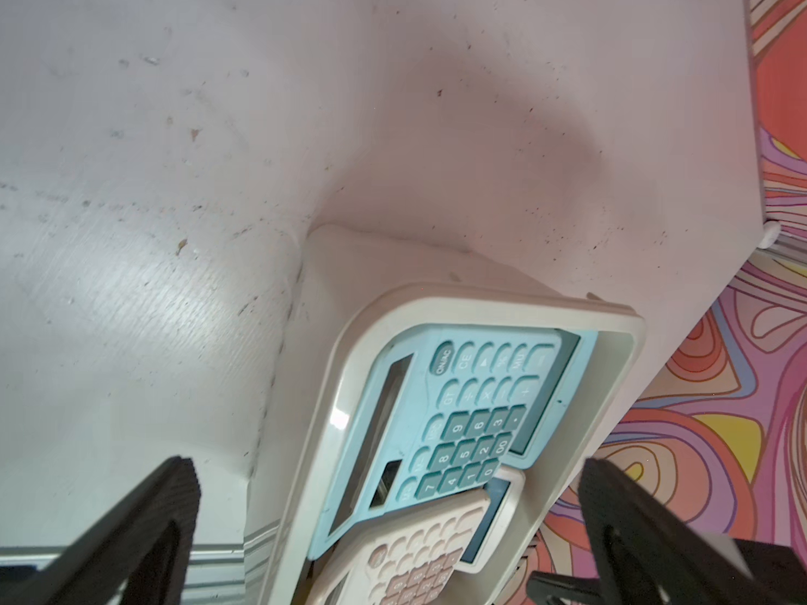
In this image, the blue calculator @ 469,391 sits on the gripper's right.
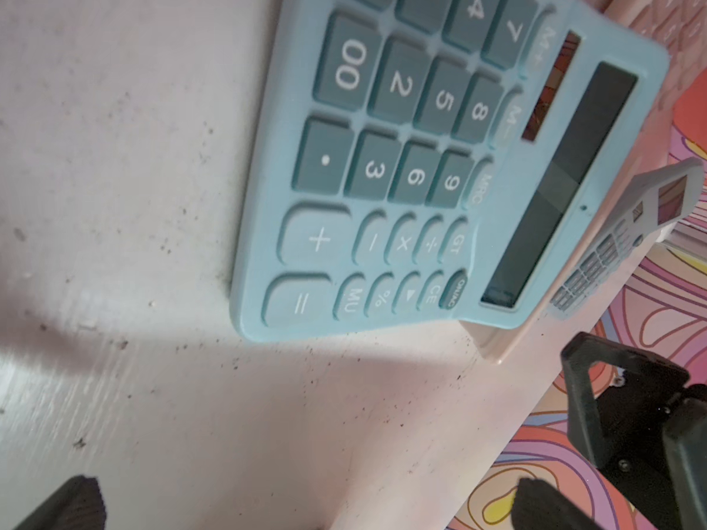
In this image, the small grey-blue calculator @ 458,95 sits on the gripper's right.
